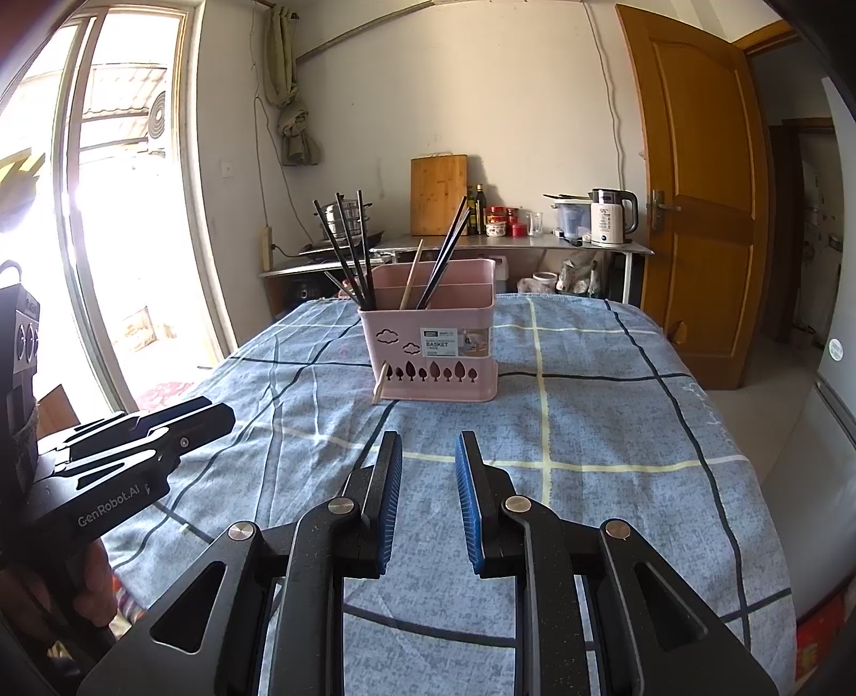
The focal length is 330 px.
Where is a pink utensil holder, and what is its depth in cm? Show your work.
Position in the image: (438, 351)
Endpoints: (364, 333), (491, 330)
Apparent size = sqrt((491 - 364)^2 + (333 - 330)^2) = 127 px
Actual size: about 14.0 cm
Distance = focal length * actual size / apparent size = 330 * 14.0 / 127 = 36.4 cm
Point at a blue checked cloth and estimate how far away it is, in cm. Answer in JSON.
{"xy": [595, 438], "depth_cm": 28.2}
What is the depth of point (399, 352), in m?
0.366
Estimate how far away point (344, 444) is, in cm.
32.3
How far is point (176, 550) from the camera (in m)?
0.191
